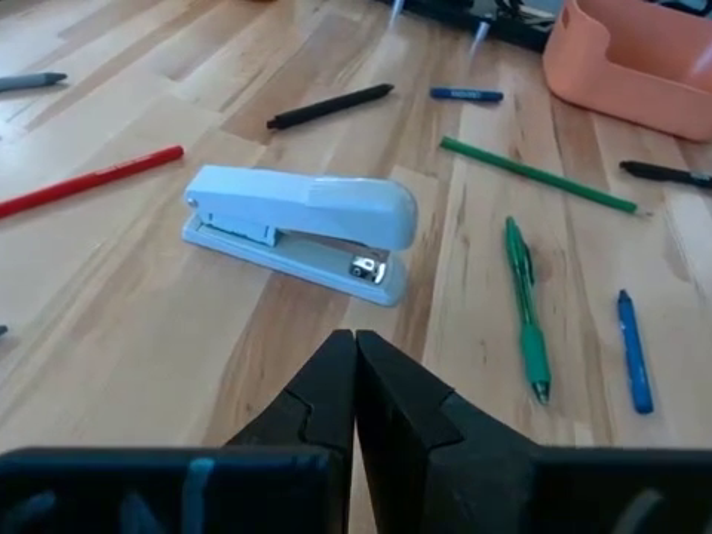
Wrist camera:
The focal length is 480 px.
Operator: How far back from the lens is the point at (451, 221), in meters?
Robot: 0.326 m, roughly.
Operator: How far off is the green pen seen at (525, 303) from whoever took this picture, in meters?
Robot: Estimated at 0.284 m.
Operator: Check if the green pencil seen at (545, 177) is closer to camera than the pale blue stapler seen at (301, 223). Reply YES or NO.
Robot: NO
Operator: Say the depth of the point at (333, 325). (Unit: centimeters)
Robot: 24.2 cm.
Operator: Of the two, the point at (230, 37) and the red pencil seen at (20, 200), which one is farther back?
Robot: The point at (230, 37), I'd say.
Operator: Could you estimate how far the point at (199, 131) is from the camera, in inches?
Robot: Around 12.9 in.
